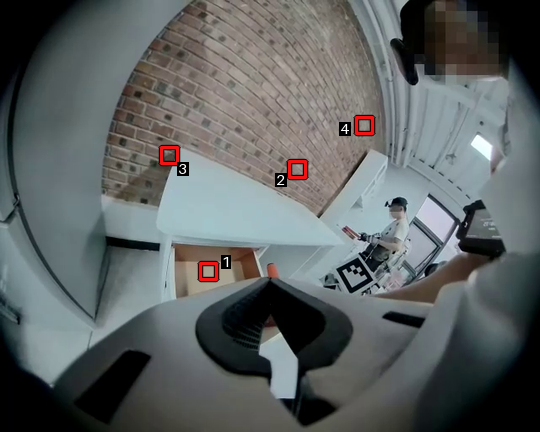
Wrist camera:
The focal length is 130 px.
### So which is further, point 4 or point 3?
point 4

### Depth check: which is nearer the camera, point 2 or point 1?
point 1

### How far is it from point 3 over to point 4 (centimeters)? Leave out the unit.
189.1

